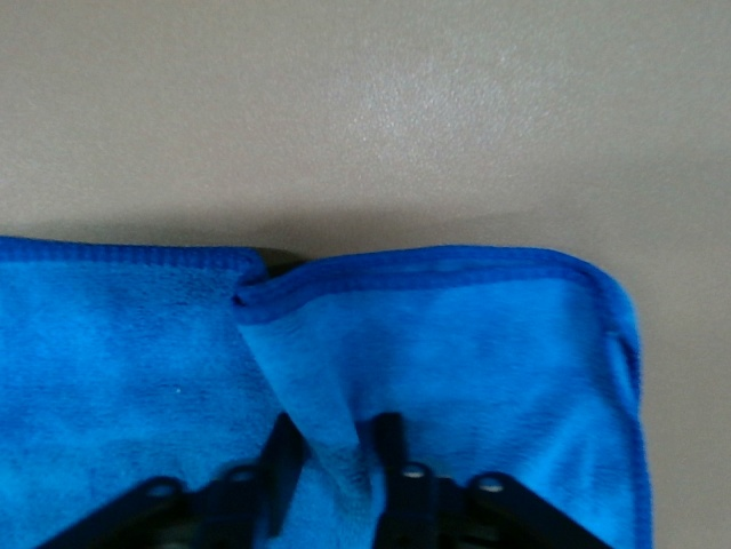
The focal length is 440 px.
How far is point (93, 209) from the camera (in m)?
0.138
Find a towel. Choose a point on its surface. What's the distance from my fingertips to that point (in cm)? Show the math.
Where the fingertips would meet: at (339, 437), depth ≈ 16.4 cm
Towel: at (500, 349), depth ≈ 14.8 cm
Forward = object depth - fingertip depth = 14.8 - 16.4 = -1.6 cm
Right of the fingertips ≈ 5.5 cm
Down from the fingertips ≈ -3.5 cm
Distance = sqrt(forward^2 + right^2 + down^2) = sqrt((-1.6)^2 + 5.5^2 + (-3.5)^2) = 6.7 cm
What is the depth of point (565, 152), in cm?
13.6
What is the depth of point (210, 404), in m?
0.148
